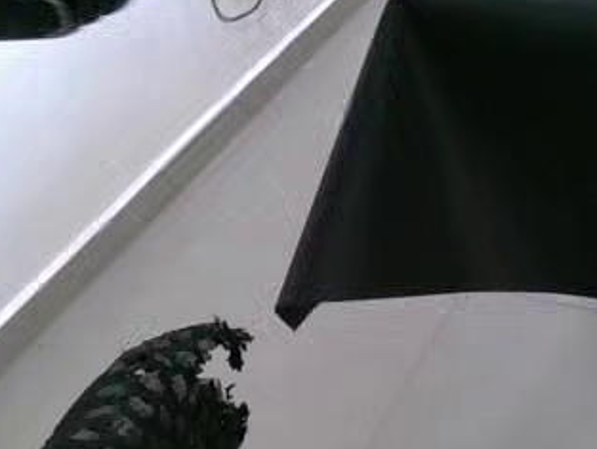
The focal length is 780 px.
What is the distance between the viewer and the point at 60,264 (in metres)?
1.375

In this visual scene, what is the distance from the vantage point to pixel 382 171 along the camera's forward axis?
326 millimetres

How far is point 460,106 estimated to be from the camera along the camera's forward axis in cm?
31.8

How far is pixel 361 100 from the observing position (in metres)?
0.326

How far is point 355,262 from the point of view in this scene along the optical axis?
33.3 cm

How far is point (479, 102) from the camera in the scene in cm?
31.5

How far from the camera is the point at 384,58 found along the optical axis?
0.320 m

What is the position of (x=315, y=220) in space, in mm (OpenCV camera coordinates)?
(8, -1, 334)

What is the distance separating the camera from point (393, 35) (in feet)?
1.041

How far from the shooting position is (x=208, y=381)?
0.095 meters
